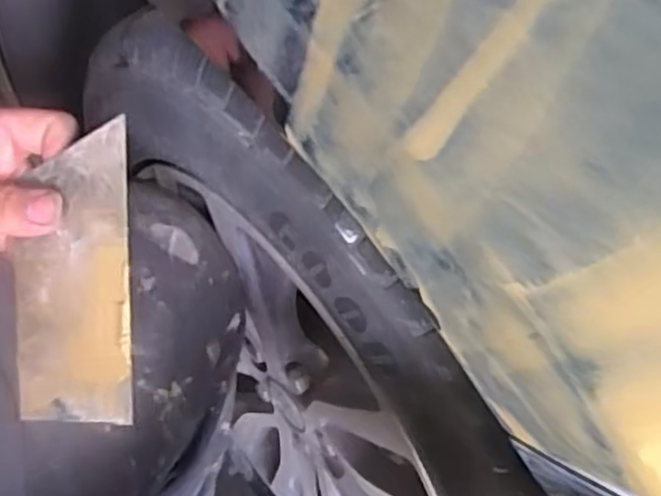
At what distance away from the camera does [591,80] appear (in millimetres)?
174

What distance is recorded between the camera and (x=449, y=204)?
0.220 metres

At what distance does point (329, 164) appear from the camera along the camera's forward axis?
0.260 meters

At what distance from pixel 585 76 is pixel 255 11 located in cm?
11.9

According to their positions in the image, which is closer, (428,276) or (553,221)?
(553,221)

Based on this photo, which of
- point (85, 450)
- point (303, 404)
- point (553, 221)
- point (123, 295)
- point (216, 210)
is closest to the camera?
point (553, 221)

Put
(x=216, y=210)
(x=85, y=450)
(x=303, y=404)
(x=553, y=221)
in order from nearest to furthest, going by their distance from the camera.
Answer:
(x=553, y=221) < (x=85, y=450) < (x=216, y=210) < (x=303, y=404)

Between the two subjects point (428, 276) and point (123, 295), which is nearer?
point (428, 276)

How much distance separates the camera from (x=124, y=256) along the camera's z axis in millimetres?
355

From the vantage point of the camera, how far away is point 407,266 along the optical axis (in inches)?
9.87

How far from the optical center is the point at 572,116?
0.180 m

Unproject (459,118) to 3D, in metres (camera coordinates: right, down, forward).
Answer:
(0.035, -0.033, 0.205)

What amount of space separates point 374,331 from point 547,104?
0.628ft

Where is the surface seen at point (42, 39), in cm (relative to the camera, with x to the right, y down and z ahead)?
(-25.9, -18.0, 69.8)

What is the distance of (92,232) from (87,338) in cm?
5.2

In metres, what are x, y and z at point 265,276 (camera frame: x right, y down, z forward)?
(-0.043, 0.022, 0.478)

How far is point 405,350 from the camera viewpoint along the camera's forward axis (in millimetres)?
347

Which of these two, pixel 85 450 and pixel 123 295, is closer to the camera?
pixel 123 295

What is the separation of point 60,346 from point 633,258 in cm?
28.7

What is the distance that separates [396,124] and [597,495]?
0.449 feet

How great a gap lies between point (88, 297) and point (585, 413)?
24.8cm

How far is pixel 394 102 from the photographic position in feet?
0.723

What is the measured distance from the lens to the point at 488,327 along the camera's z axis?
232 millimetres
